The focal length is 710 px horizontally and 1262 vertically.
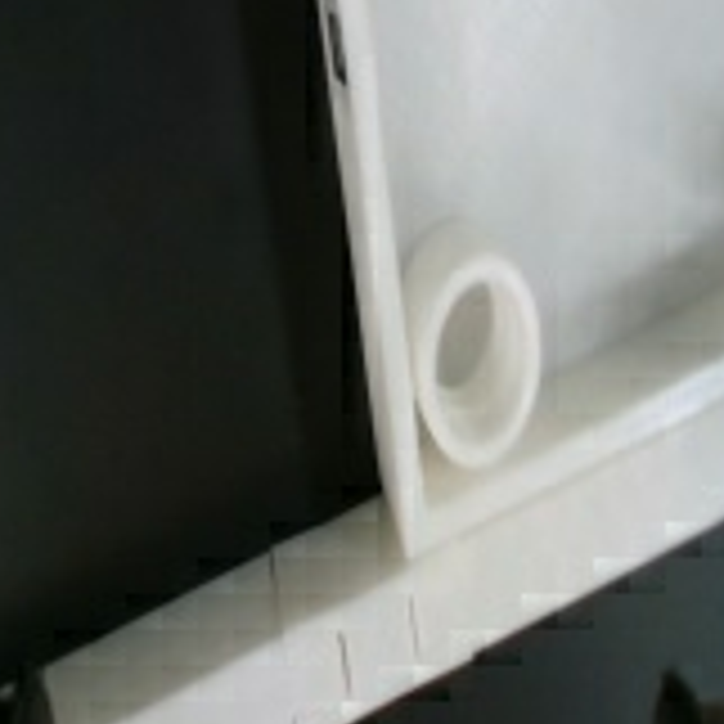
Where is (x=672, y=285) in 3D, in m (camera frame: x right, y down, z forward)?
(0.095, -0.013, 0.227)

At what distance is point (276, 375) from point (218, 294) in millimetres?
22

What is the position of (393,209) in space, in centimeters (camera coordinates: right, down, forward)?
(0.9, -2.4, 20.3)

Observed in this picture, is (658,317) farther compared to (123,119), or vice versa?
(658,317)

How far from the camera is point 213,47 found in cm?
18.6

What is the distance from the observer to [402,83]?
0.198 meters

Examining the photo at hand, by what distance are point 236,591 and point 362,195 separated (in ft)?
0.249

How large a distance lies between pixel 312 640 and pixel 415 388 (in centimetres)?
4.7

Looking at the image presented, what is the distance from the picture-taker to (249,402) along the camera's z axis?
0.670 ft

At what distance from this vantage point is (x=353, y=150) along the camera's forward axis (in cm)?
17.7

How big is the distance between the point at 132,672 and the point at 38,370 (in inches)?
2.09

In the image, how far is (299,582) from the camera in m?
0.199

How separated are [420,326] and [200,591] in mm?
79

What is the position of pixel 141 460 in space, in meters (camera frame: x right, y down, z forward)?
(-0.063, 0.016, 0.200)

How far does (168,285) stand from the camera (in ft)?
0.634

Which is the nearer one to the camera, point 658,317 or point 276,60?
point 276,60

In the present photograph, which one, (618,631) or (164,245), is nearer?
(164,245)

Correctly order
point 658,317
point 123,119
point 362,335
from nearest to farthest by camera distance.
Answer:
point 123,119, point 362,335, point 658,317

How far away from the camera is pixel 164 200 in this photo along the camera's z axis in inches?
7.45

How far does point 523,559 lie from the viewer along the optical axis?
201 millimetres

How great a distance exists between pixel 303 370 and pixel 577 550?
0.271 feet

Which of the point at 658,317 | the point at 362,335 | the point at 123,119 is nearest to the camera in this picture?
the point at 123,119

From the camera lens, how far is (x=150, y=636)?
0.650 ft
